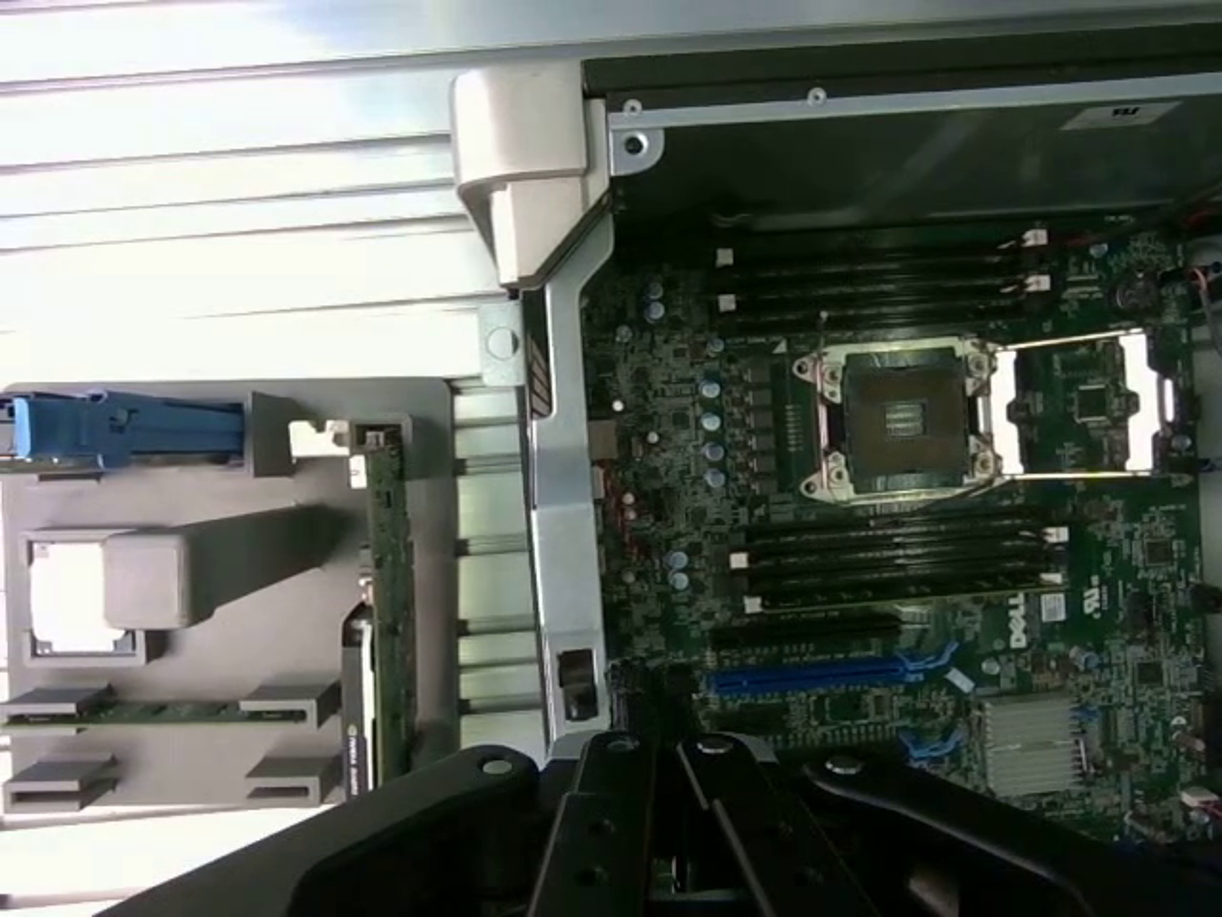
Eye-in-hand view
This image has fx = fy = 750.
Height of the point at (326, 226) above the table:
0 mm
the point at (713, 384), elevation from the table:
18 mm
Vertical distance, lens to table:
364 mm
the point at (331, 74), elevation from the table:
0 mm
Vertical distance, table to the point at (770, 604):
26 mm
